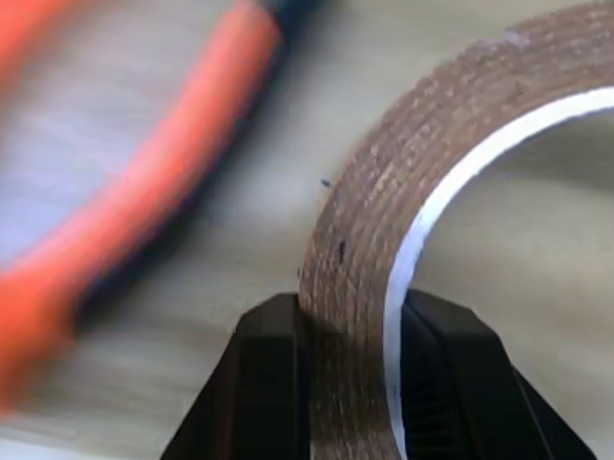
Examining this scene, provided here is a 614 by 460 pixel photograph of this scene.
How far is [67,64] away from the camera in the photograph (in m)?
0.11

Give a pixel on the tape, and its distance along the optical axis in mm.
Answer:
(591,303), 125 mm

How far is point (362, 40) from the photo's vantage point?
0.12 meters

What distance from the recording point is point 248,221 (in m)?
0.11

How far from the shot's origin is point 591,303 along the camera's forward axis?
0.12m

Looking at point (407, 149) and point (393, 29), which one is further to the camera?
point (393, 29)

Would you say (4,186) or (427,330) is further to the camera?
(4,186)

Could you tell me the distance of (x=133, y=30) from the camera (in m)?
0.11

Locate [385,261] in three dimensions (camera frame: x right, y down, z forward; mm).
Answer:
(11, 5, 93)

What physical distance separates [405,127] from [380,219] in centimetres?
1.4

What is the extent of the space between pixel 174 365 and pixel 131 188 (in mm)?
31

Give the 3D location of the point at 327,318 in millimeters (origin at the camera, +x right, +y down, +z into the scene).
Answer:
(3, 13, 92)

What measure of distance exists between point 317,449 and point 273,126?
0.06 metres

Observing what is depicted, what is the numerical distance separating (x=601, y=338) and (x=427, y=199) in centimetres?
5.6

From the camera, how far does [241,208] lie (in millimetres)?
112

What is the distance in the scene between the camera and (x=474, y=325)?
81 millimetres

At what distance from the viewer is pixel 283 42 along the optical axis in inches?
4.58
